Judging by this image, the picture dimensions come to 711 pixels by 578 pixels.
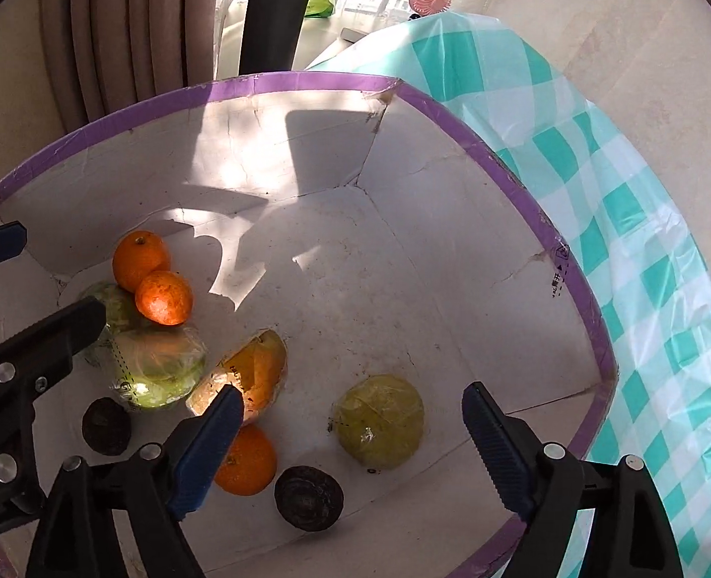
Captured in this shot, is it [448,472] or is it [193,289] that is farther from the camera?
[193,289]

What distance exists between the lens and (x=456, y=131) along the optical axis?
0.583 ft

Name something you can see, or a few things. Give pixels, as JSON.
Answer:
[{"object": "green-checked cloth", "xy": [655, 274]}, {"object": "wrapped yellow-orange fruit", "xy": [252, 370]}]

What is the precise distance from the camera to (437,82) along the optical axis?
0.200m

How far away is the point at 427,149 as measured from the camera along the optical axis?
0.664 ft

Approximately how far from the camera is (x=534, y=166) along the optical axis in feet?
0.788

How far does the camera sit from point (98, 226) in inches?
6.50

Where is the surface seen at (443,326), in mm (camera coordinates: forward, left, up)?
(235, -69, -29)

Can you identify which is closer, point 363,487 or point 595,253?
point 363,487

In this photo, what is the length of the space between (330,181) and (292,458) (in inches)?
8.73

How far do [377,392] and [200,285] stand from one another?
144 millimetres

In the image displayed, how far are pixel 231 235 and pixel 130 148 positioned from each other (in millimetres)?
108

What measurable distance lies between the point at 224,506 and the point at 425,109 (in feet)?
0.952

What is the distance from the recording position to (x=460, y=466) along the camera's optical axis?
0.160 metres

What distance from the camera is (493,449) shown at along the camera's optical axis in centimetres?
7.6

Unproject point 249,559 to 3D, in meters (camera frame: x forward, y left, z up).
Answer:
(0.128, 0.066, -0.165)

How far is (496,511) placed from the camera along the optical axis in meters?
0.098

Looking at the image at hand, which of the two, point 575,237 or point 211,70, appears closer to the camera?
point 575,237
